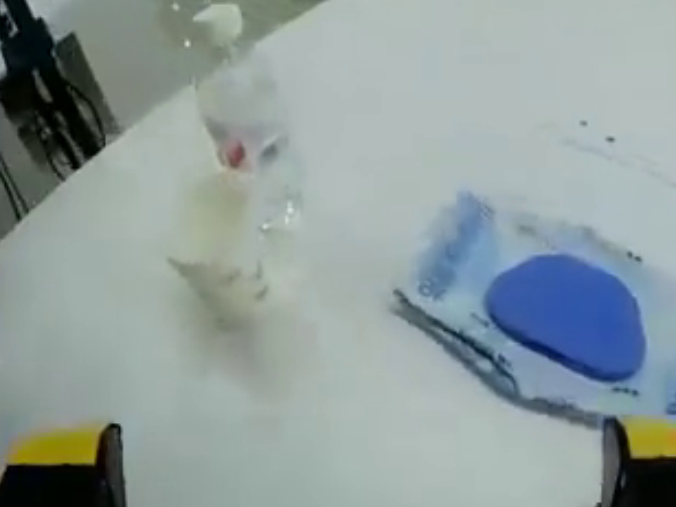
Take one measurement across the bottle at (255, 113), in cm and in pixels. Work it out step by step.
Real size: about 5.3 cm
Edge pixels: (209, 131), (281, 104)
Size in the image = sqrt((281 - 209)^2 + (131 - 104)^2) = 77 px
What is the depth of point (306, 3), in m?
2.864
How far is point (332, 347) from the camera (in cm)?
29.4
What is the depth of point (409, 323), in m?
0.299
